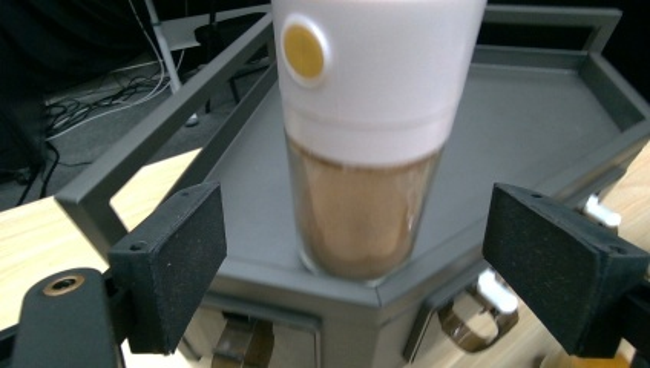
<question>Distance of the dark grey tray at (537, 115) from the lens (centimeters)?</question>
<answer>It's about 28.5 cm away.</answer>
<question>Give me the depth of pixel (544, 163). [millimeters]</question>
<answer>Pixel (544, 163) sits about 245 mm away.</answer>
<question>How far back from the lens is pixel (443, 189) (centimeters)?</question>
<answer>The camera is 23.5 cm from pixel (443, 189).</answer>
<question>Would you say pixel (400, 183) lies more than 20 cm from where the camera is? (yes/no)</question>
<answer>No.</answer>
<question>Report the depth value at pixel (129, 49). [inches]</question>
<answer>Pixel (129, 49) sits about 90.6 in away.</answer>
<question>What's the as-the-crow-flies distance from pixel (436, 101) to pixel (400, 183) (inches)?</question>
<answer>It comes to 1.2 in.</answer>
